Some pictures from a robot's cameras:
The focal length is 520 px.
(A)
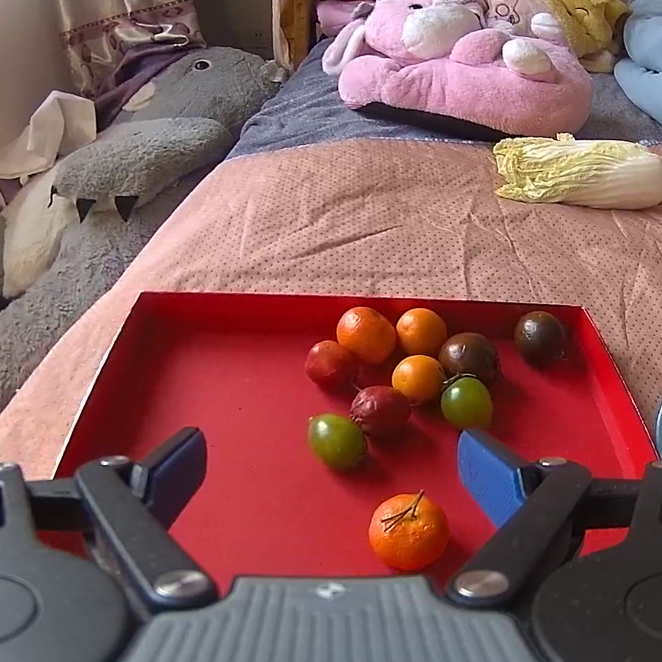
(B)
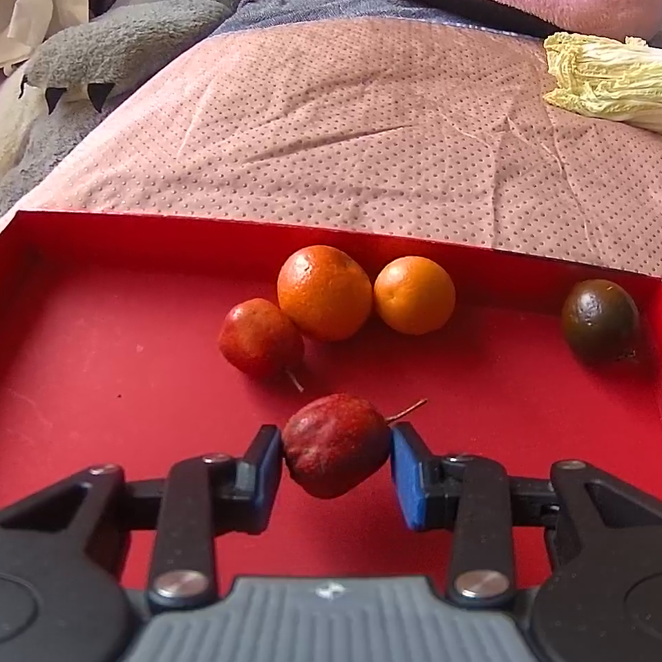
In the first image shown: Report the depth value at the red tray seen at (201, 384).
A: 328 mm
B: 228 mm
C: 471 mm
A
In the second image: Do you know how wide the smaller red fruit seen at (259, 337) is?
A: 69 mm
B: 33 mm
B
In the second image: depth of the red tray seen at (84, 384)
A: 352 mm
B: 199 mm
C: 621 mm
B
